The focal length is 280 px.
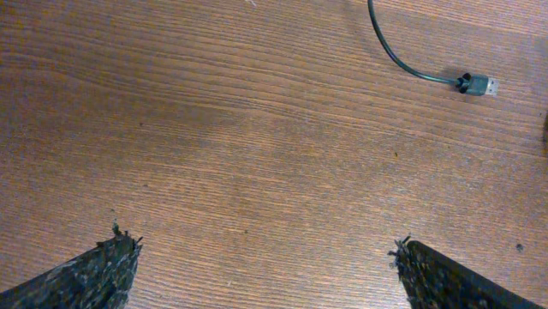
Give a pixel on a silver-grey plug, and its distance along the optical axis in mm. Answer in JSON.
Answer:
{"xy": [481, 84], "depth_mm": 207}

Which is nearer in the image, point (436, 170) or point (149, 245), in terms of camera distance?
point (149, 245)

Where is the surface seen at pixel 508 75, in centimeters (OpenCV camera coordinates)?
(18.8, -6.4, 22.1)

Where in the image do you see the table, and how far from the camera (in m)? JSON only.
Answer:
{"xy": [256, 129], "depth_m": 0.197}

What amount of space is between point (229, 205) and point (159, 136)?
0.223ft

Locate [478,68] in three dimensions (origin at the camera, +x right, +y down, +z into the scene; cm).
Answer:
(16.3, -6.9, 22.0)

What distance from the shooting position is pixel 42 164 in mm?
182

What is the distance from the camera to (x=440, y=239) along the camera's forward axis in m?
0.193

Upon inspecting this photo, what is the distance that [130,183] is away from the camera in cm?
18.4

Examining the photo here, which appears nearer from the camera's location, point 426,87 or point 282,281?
point 282,281

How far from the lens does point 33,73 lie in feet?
0.631

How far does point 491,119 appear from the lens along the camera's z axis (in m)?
0.212

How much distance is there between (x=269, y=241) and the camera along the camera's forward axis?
184 mm

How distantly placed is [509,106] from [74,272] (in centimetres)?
28.4

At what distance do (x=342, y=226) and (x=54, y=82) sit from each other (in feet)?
0.731

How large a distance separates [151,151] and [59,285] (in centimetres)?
13.5

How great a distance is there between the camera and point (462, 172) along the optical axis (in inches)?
7.98

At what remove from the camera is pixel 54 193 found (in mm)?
179
